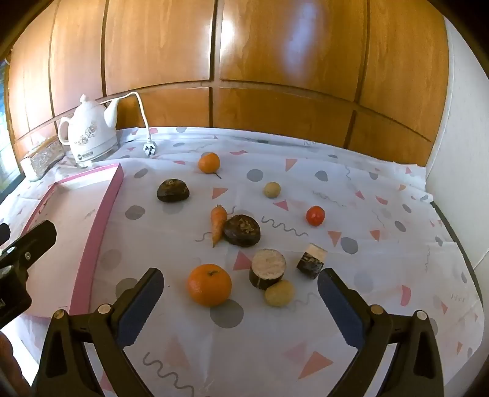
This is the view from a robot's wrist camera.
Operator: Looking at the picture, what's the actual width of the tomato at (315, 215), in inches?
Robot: 1.1 inches.
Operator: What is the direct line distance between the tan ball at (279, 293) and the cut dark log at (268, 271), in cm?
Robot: 2.3 centimetres.
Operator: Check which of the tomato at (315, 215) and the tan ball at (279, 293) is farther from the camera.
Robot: The tomato.
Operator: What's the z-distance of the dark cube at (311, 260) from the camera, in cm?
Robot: 17.4 centimetres.
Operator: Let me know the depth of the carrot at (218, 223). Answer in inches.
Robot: 8.9 inches.
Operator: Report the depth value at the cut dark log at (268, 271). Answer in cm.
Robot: 16.6 centimetres.
